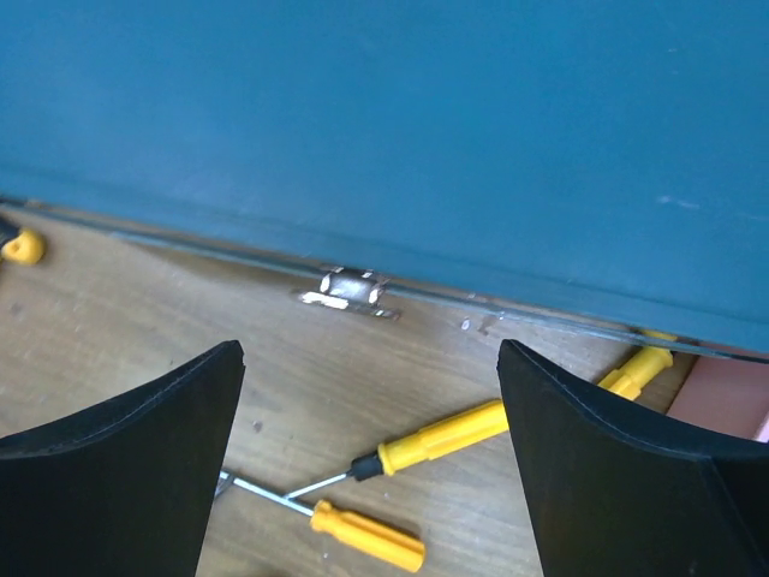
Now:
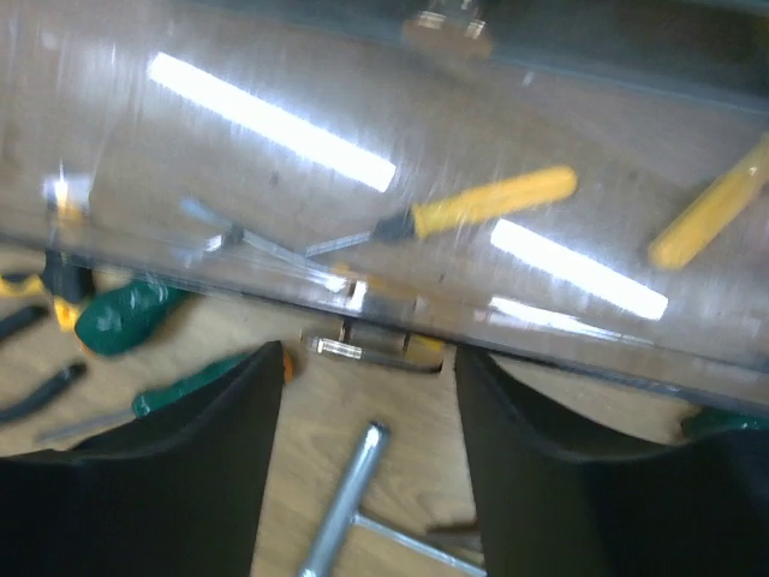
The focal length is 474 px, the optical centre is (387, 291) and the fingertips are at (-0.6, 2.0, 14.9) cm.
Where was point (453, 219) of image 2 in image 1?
[415, 459]
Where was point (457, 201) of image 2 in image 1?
[416, 442]
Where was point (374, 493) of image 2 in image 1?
out of view
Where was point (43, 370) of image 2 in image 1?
out of view
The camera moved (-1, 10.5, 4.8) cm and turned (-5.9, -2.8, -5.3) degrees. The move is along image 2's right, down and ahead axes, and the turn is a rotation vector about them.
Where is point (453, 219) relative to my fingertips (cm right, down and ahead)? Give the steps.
Same point in image 1: (415, 459)
Lens distortion: small
With the camera's turn undone = (415, 459) rotated by (5.9, 2.8, 5.3) degrees = (424, 409)
Shift in y = 409 - 219 = 190 px
Pixels from centre = 409 - 291 = 118 px
Depth = (focal length × move down - pixels from centre × move ahead) / shift = (474 × 10.5 - 118 × 4.8) / 190 = (4977 - 566.4) / 190 = 4410.6 / 190 = 23.2 cm
Right of the camera = (x - centre x) × depth / focal length = (453 - 387) × 23.2 / 474 = 3.2 cm
Down from the camera = (y - centre y) × depth / focal length = (219 - 291) × 23.2 / 474 = -3.5 cm
From the fingertips = (right, down, depth) - fingertips = (3.2, -3.5, 23.2) - (-0.6, 2.0, 14.9) = (3.8, -5.5, 8.3) cm
If I closed now, would that point be between the fingertips? no
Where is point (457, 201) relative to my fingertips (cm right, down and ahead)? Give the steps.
Same point in image 1: (416, 442)
Lens distortion: small
With the camera's turn undone = (416, 442) rotated by (5.9, 2.8, 5.3) degrees = (427, 393)
Shift in y = 393 - 201 = 192 px
Pixels from centre = 393 - 291 = 102 px
Depth = (focal length × move down - pixels from centre × move ahead) / shift = (474 × 10.5 - 102 × 4.8) / 192 = (4977 - 489.6) / 192 = 4487.4 / 192 = 23.4 cm
Right of the camera = (x - centre x) × depth / focal length = (457 - 387) × 23.4 / 474 = 3.5 cm
Down from the camera = (y - centre y) × depth / focal length = (201 - 291) × 23.4 / 474 = -4.4 cm
From the fingertips = (right, down, depth) - fingertips = (3.5, -4.4, 23.4) - (-0.6, 2.0, 14.9) = (4.1, -6.4, 8.5) cm
If I closed now, would that point be between the fingertips? no
